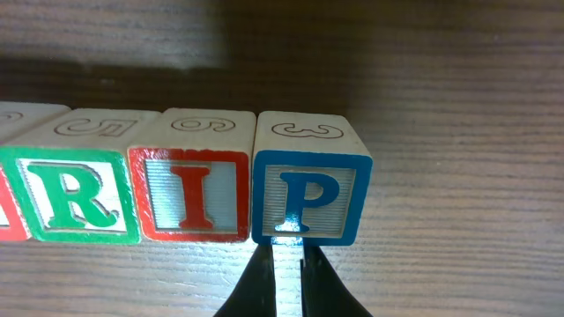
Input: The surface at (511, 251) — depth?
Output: 12.6 centimetres
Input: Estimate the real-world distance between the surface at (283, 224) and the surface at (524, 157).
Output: 9.6 centimetres
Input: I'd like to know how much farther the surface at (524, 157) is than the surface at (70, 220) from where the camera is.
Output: 2.8 centimetres
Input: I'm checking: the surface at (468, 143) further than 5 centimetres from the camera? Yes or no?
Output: yes
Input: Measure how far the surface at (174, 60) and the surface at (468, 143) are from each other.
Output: 10.4 centimetres
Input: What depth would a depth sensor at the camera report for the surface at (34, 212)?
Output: 7.5 centimetres
